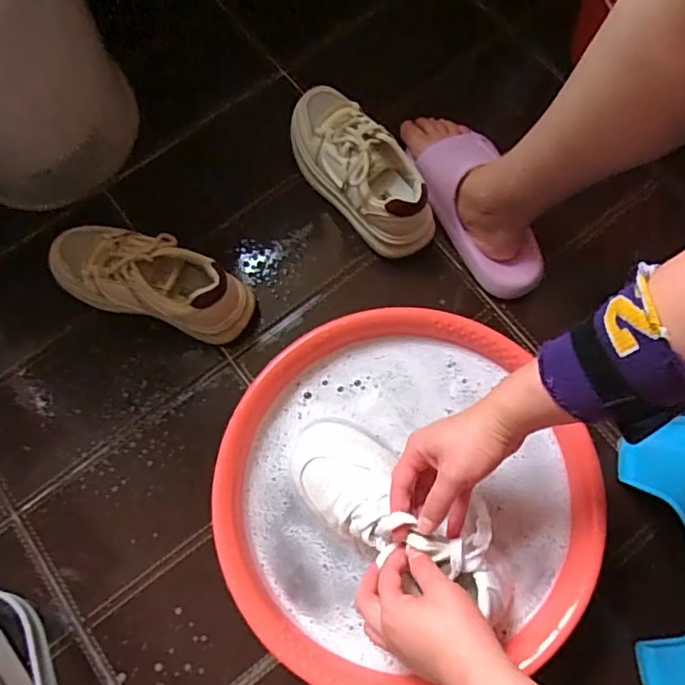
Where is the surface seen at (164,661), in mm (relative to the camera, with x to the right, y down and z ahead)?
(-191, 343, 604)

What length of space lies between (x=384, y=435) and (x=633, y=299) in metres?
0.289

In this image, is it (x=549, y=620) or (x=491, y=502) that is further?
(x=491, y=502)

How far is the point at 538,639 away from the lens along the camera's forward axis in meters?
0.504

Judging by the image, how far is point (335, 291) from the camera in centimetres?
72.4

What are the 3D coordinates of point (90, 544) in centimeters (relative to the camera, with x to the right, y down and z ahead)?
(-28.7, 22.9, 63.9)

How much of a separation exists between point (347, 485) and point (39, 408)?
1.349 ft

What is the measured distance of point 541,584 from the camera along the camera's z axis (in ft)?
1.743

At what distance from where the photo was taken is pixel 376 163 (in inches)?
27.36

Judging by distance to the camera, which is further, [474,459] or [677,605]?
[677,605]

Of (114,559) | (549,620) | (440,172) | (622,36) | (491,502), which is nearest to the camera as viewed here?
(622,36)

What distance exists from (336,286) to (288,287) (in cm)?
6.2

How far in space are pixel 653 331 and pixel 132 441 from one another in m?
0.562

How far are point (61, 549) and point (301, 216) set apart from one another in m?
0.499

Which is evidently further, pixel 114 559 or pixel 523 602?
pixel 114 559

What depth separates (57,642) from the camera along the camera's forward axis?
610 mm

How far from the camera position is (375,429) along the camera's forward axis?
0.579 meters

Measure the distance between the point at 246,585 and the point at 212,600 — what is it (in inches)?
5.48

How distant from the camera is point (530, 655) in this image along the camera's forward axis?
49.9 cm

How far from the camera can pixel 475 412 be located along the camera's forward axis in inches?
17.67

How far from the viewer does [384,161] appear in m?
0.694

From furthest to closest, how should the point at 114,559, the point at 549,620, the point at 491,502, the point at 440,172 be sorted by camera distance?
the point at 440,172
the point at 114,559
the point at 491,502
the point at 549,620

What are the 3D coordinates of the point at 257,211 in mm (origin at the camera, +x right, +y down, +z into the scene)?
(-113, -175, 751)
